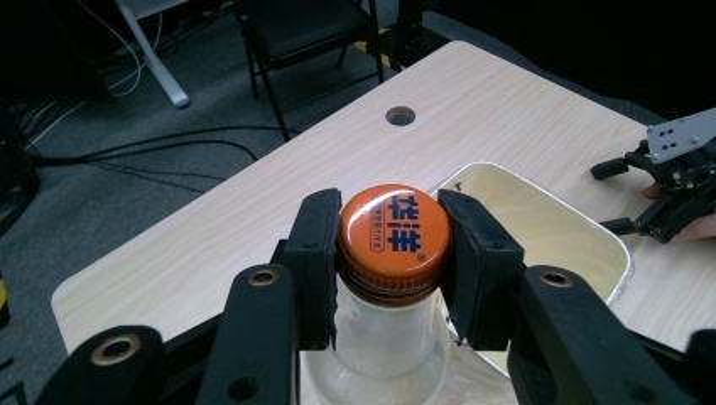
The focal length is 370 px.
The orange cap at [392, 233] is at a depth of 88 millimeters.
The distance from the surface at [103, 21] to the orange cap at [392, 233] is 2396 millimeters.
Looking through the camera, the surface at [103, 21] is about 1861 millimeters away.
